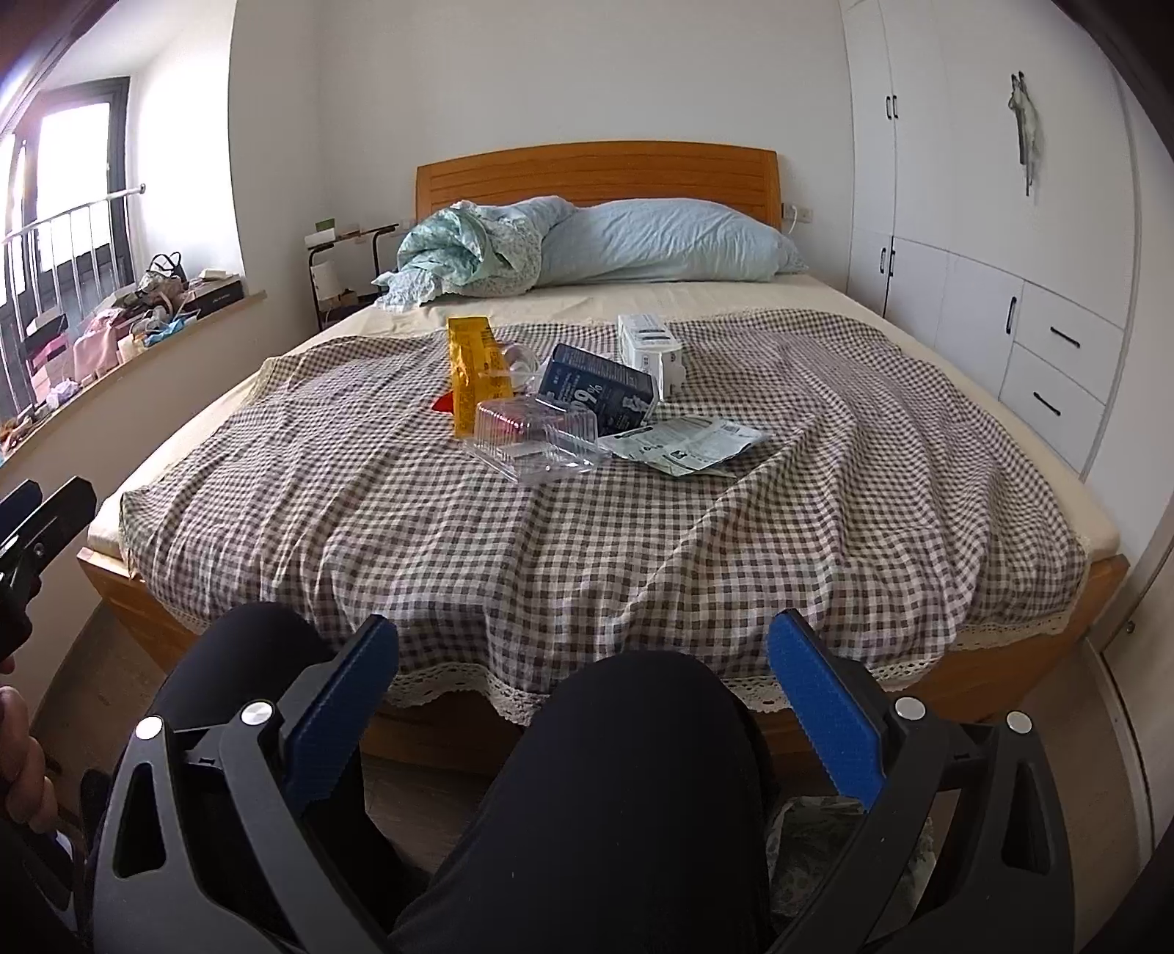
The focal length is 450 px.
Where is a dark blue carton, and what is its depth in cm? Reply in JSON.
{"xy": [599, 392], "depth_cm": 50.8}
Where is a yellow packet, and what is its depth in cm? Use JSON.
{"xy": [475, 372], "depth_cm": 56.8}
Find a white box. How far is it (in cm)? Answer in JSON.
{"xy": [651, 344], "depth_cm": 61.5}
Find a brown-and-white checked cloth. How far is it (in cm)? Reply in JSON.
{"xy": [734, 514], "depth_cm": 38.2}
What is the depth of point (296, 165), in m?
1.491
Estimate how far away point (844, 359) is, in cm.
74.4
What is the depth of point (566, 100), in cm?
155.6
